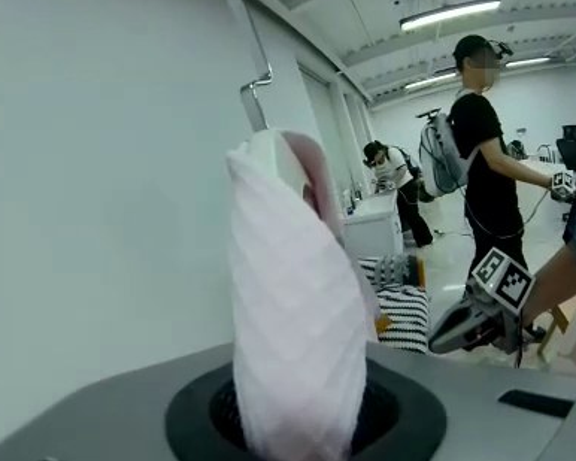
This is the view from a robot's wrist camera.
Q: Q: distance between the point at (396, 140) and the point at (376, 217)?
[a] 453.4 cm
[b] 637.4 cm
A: a
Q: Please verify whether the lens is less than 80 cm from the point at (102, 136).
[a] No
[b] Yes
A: b
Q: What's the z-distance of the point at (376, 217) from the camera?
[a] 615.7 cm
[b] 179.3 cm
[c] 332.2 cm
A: b
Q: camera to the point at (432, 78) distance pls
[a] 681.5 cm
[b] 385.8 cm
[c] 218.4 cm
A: b
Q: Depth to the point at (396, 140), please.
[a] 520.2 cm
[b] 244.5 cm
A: a
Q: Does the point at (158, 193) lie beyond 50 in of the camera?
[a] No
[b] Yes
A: a
